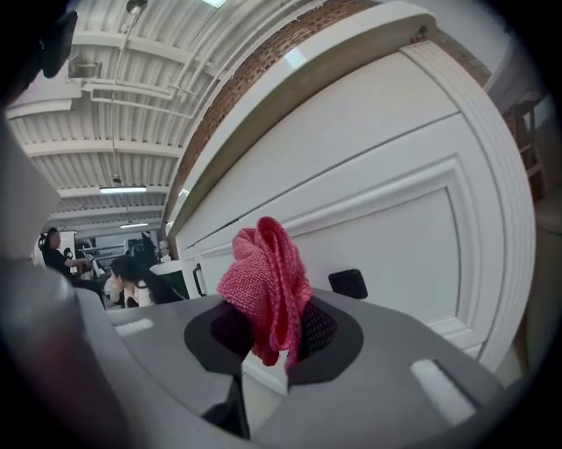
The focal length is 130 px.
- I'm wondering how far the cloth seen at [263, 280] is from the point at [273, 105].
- 17.5 centimeters
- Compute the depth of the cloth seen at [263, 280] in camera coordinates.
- 7.3 centimeters
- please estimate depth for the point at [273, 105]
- 12.3 centimeters
